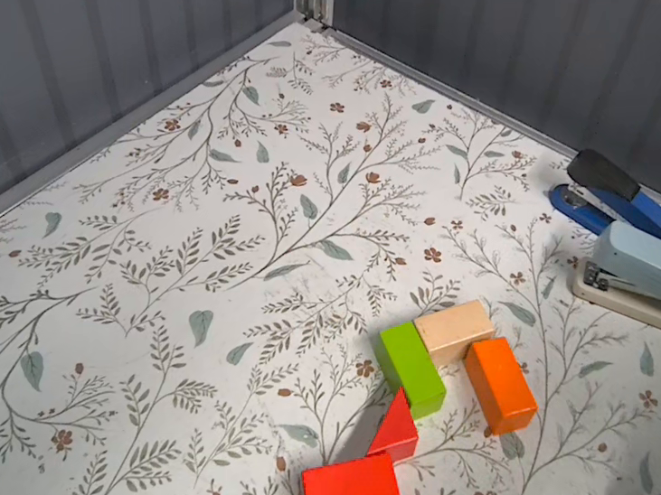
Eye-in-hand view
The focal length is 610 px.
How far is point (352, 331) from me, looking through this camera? about 49.8 cm
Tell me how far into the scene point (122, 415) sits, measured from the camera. about 44.7 cm
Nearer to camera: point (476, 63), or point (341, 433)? point (341, 433)
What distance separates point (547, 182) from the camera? about 61.7 cm
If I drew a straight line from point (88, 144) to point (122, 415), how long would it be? about 27.7 cm
